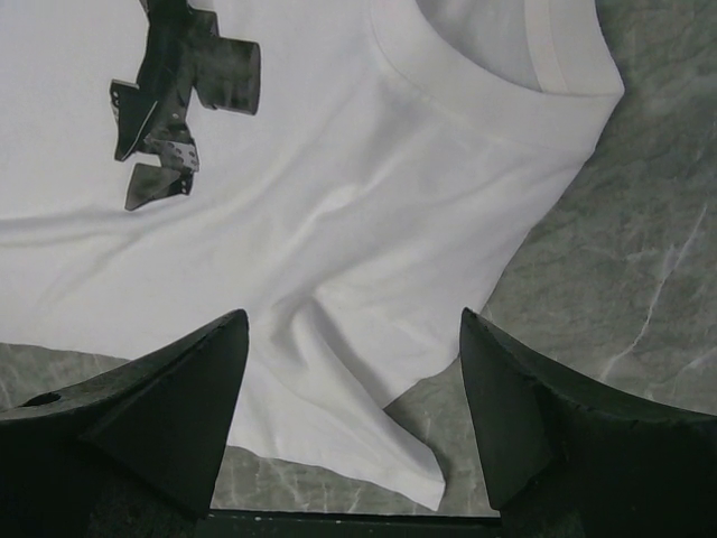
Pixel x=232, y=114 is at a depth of 24.7 centimeters.
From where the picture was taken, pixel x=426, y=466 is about 29.7 centimeters away.
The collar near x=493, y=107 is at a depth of 20.7 centimeters.
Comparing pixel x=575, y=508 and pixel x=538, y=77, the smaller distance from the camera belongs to pixel x=575, y=508.
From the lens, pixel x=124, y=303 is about 32.9 centimeters away.
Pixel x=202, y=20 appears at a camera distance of 23.1 centimeters.
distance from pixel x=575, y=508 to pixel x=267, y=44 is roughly 23.6 centimeters
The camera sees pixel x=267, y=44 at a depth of 22.7 centimeters.
